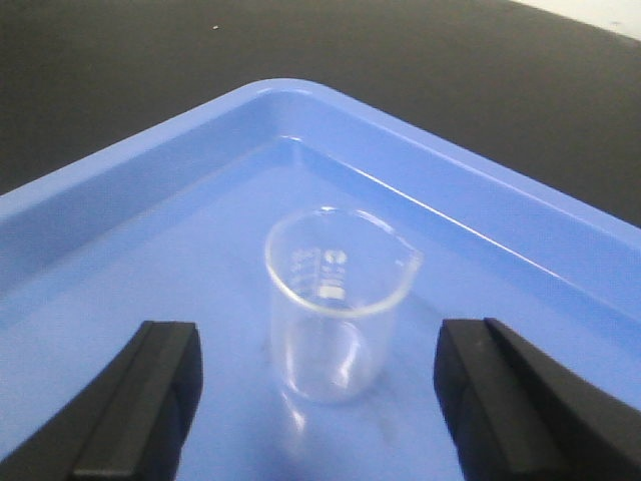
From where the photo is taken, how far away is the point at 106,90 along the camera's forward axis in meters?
0.339

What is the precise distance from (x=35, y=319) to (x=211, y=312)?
6.9cm

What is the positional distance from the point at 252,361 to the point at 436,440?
7.3 centimetres

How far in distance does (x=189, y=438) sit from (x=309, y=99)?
18.9 cm

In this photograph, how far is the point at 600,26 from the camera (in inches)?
19.46

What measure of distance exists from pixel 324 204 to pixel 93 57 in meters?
0.236

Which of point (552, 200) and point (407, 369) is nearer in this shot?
point (407, 369)

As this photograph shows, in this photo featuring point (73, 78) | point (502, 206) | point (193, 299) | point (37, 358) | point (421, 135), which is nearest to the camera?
point (37, 358)

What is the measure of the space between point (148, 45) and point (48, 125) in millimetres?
129

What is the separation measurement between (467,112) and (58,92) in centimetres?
27.7

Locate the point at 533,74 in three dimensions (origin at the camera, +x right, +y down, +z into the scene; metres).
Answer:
(0.171, -0.123, 0.406)

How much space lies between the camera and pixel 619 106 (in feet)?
1.236

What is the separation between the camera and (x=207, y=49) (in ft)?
1.310

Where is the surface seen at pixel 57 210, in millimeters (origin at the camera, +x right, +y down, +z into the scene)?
(-114, -7, 216)

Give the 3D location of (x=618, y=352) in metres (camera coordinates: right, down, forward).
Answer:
(0.125, 0.053, 0.213)

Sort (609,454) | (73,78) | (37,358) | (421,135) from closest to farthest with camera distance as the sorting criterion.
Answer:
(609,454) < (37,358) < (421,135) < (73,78)

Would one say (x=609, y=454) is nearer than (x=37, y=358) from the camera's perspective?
Yes

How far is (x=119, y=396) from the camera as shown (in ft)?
0.278

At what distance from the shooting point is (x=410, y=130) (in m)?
0.266

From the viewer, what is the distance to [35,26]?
1.324 feet

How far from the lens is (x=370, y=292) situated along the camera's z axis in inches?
8.68

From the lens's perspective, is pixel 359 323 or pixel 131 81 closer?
pixel 359 323

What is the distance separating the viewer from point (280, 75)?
1.227 feet
